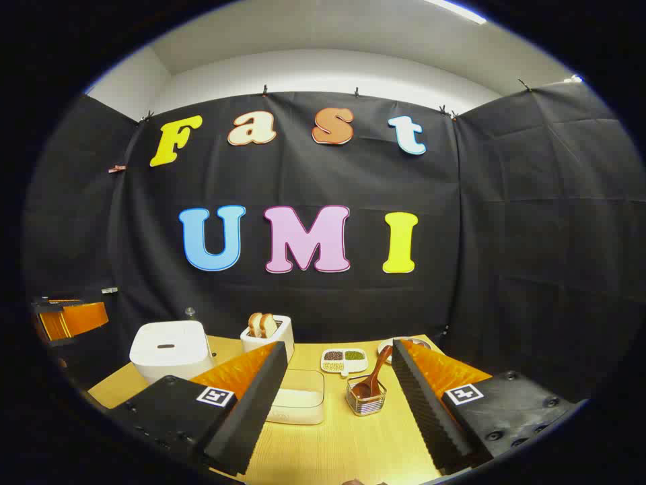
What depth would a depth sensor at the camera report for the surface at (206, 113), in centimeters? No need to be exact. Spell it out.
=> Seventy-nine centimetres.
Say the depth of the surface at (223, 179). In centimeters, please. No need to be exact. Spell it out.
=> Eighty-four centimetres.
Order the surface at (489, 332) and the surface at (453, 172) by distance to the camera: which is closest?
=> The surface at (489, 332).
